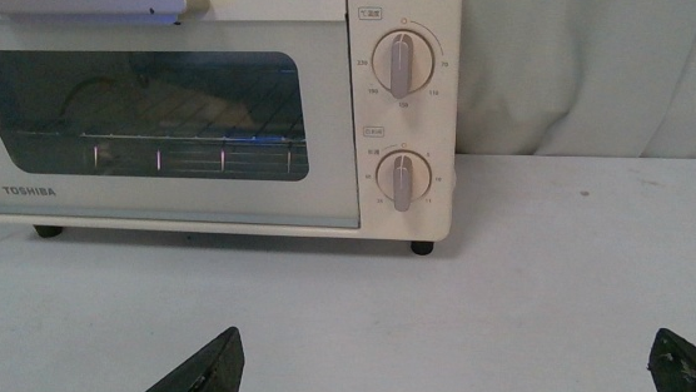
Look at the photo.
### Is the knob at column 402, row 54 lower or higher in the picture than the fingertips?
higher

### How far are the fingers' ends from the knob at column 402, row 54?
216 mm

